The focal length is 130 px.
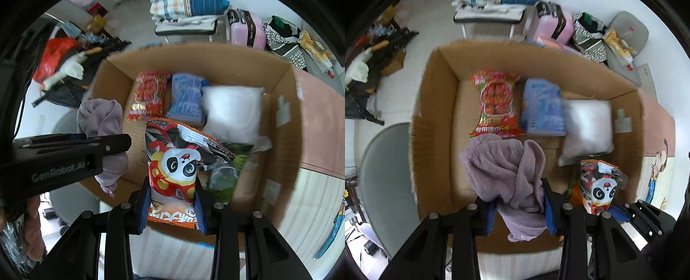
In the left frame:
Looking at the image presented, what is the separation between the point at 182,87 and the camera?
0.229 m

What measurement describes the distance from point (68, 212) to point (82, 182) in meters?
0.222

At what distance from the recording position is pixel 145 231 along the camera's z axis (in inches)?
10.85

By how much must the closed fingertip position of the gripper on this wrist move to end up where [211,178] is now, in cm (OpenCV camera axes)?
(5.3, 0.7, 3.8)

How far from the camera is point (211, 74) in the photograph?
0.702 feet

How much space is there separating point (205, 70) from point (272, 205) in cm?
24.4

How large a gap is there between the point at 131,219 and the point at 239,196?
0.210 m

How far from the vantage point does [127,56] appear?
0.671ft

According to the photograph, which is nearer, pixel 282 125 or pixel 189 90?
pixel 282 125

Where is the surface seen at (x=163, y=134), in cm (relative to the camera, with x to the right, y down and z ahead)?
(-0.7, -1.0, 11.8)

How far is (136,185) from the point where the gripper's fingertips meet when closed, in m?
0.166

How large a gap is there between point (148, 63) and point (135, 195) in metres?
0.238

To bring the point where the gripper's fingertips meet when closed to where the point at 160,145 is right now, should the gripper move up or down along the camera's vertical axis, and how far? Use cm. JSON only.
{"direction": "up", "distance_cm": 3.7}

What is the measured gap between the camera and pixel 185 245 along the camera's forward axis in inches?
9.45

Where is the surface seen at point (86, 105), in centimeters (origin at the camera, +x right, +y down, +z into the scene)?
(-10.1, -4.8, 13.0)

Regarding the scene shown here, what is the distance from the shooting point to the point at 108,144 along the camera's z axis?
4.50 inches

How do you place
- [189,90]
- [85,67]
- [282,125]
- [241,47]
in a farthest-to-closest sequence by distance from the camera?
[85,67]
[189,90]
[282,125]
[241,47]

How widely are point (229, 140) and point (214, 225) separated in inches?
5.31

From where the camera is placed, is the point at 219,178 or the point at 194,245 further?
the point at 194,245

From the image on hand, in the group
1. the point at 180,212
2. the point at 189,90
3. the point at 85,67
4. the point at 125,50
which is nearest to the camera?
the point at 180,212

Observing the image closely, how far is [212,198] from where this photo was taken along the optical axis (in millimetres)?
88

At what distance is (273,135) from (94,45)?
1998 millimetres

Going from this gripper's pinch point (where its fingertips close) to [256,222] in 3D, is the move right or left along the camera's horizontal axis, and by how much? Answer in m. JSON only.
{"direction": "right", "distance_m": 0.049}

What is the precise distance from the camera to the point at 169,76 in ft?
0.818

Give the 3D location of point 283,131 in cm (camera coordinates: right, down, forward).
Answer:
(16.6, -2.2, 14.2)

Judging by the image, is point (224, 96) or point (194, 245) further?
point (194, 245)

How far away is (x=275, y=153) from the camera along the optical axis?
16.3 centimetres
